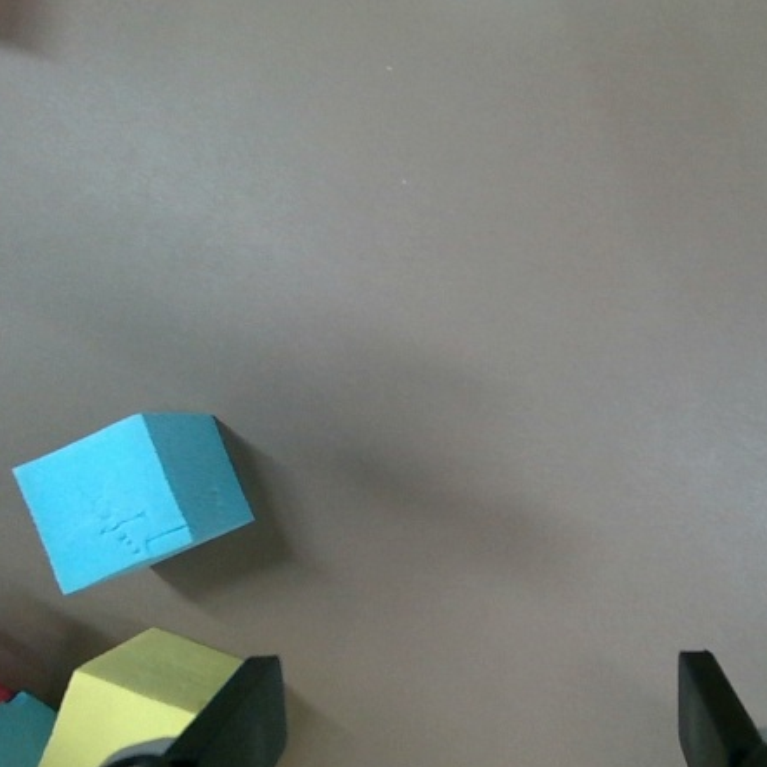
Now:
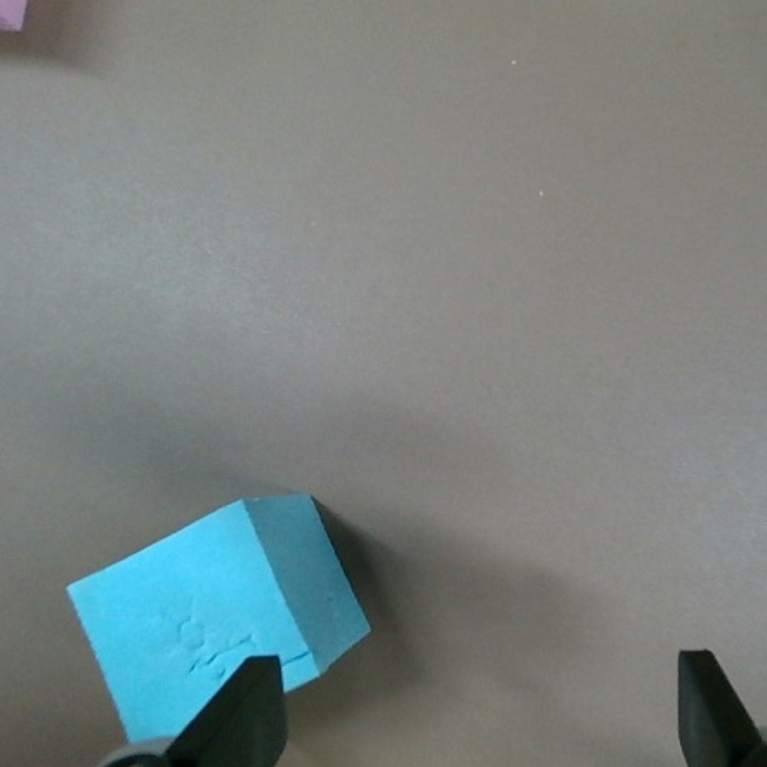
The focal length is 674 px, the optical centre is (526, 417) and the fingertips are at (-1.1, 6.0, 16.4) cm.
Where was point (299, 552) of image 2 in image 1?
[191, 455]
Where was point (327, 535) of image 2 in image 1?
[223, 446]
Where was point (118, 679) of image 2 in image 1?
[49, 538]
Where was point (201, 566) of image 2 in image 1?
[111, 459]
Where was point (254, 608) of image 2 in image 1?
[147, 491]
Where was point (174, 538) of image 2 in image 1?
[92, 437]
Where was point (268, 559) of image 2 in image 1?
[159, 457]
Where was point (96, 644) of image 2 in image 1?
[33, 512]
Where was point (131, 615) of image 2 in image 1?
[59, 492]
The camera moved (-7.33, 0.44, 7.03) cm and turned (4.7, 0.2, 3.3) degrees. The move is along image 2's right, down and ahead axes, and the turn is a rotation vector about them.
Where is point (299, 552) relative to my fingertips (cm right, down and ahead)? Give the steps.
In image 1: (191, 455)
Lens distortion: small
Corrected for the turn = (191, 455) rotated by (-4.7, -0.2, -3.3) degrees = (189, 531)
Disparity in x = 189 - 299 = -110 px
Pixels from centre = 189 - 526 = -337 px
Depth = (focal length × move right - pixels from centre × move ahead) / disparity = (674 × (-7.33) - (-337) × 7.03) / (-110) = (-4940.42 - (-2369.11)) / (-110) = -2571.31 / (-110) = 23.4 cm
Right of the camera = (x - centre x) × depth / focal length = (299 - 526) × 23.4 / 674 = -7.9 cm
Down from the camera = (y - centre y) × depth / focal length = (552 - 417) × 23.4 / 674 = 4.7 cm
Offset = (right, down, depth) - fingertips = (-7.9, 4.7, 23.4) - (-1.1, 6.0, 16.4) = (-6.8, -1.3, 7.0) cm
Between the fingers? no
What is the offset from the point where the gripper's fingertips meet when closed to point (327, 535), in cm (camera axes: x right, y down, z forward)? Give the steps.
In image 1: (223, 446)
Lens distortion: small
Corrected for the turn = (223, 446) rotated by (-4.7, -0.2, -3.3) degrees = (222, 519)
Disparity in x = 222 - 327 = -105 px
Pixels from centre = 222 - 526 = -304 px
Depth = (focal length × move right - pixels from centre × move ahead) / disparity = (674 × (-7.33) - (-304) × 7.03) / (-105) = (-4940.42 - (-2137.12)) / (-105) = -2803.3 / (-105) = 26.7 cm
Right of the camera = (x - centre x) × depth / focal length = (327 - 526) × 26.7 / 674 = -7.9 cm
Down from the camera = (y - centre y) × depth / focal length = (535 - 417) × 26.7 / 674 = 4.7 cm
Offset = (right, down, depth) - fingertips = (-7.9, 4.7, 26.7) - (-1.1, 6.0, 16.4) = (-6.8, -1.3, 10.3) cm
Between the fingers? no
